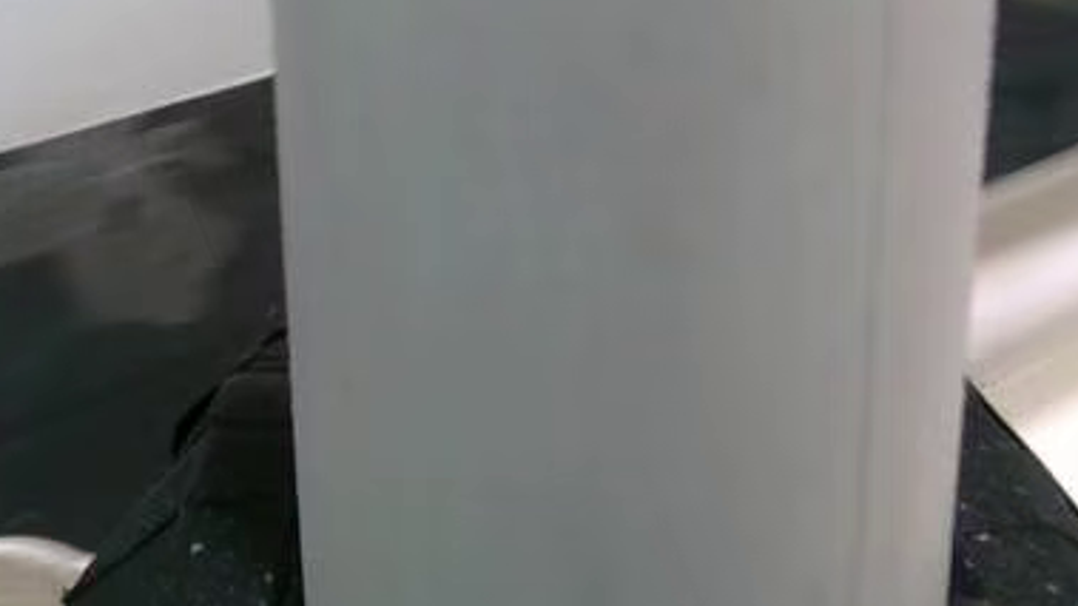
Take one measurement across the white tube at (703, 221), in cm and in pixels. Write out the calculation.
True size ≈ 3.5 cm
Edge pixels: (285, 221), (971, 221)
Apparent size = 971 − 285 = 686 px
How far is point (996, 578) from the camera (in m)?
0.06
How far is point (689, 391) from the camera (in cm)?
5.3
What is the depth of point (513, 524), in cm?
5.5
